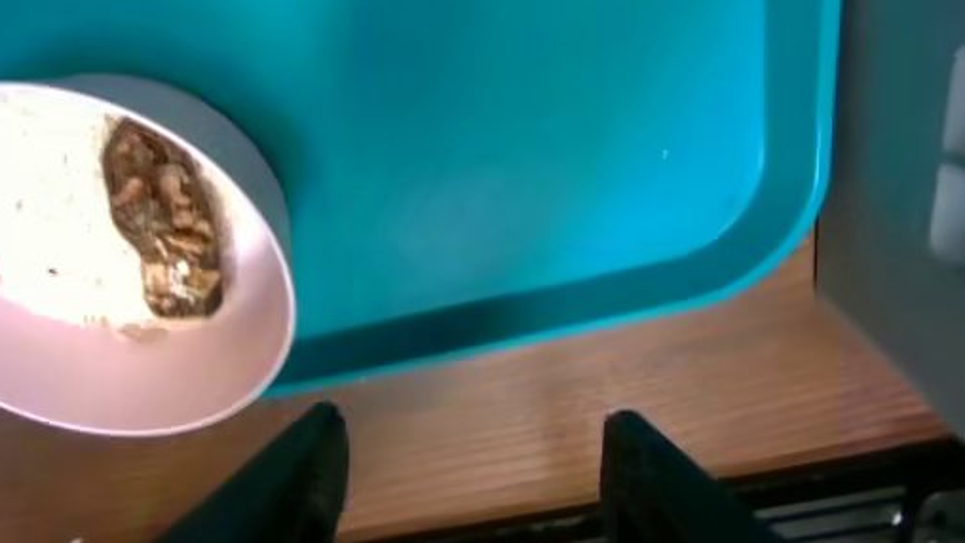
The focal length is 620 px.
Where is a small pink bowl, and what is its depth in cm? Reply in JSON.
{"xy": [2, 361], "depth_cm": 19.9}
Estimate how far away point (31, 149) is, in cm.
18.1
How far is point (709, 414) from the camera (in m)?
0.280
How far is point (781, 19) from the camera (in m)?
0.186
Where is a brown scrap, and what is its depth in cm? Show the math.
Pixel: (164, 219)
Edges: (118, 228), (212, 206)
Size in pixels = sqrt((212 - 118)^2 + (228 - 206)^2) = 97 px
Real size ≈ 2.7 cm
Distance from the camera = focal length * real size / size in pixels = 620 * 2.7 / 97 = 17.3 cm
